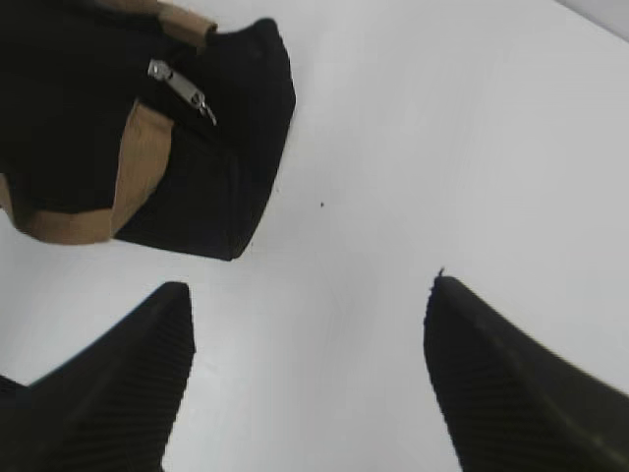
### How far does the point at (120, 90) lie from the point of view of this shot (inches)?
about 10.7in

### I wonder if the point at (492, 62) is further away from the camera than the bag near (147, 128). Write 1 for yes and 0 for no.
1

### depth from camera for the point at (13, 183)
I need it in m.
about 0.324m

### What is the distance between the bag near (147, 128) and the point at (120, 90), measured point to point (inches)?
about 1.5in

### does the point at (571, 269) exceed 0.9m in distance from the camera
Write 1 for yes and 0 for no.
0

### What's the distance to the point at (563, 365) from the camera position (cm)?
about 8.1cm

